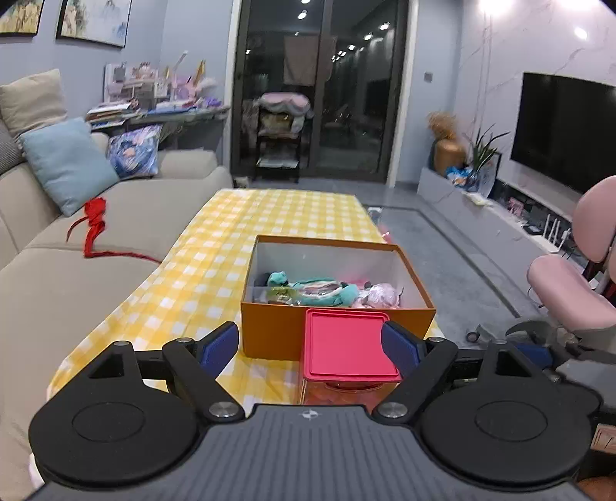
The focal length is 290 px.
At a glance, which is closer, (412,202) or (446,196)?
(446,196)

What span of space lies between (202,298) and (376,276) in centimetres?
35.9

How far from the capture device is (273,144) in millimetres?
2636

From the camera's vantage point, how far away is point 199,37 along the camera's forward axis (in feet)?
6.259

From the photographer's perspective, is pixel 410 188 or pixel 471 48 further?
pixel 410 188

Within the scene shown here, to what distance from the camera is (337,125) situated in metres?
2.641

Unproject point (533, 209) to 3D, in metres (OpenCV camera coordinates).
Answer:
(1.476, -0.312, 1.456)

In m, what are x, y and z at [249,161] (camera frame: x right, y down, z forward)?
(-0.591, -0.942, 2.707)

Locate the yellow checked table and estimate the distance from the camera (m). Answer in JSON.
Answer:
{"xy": [207, 270], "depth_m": 0.616}

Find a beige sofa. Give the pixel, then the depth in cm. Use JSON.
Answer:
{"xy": [76, 262], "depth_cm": 56.4}

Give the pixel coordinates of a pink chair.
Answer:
[574,278]

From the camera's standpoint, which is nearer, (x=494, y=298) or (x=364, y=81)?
(x=494, y=298)

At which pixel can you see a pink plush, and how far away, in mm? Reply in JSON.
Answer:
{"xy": [379, 295], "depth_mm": 516}

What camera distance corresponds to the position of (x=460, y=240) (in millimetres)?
1847

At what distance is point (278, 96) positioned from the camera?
2.185 metres

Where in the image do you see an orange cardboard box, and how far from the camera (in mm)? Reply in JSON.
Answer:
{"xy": [269, 332], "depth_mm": 395}

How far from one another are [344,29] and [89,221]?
2.697m

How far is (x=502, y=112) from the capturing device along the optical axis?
5.329 feet

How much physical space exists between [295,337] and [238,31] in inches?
108.01

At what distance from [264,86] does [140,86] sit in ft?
4.081

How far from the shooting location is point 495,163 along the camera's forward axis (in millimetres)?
1793

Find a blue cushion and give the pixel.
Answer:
(65, 166)

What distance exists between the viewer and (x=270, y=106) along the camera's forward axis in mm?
2189
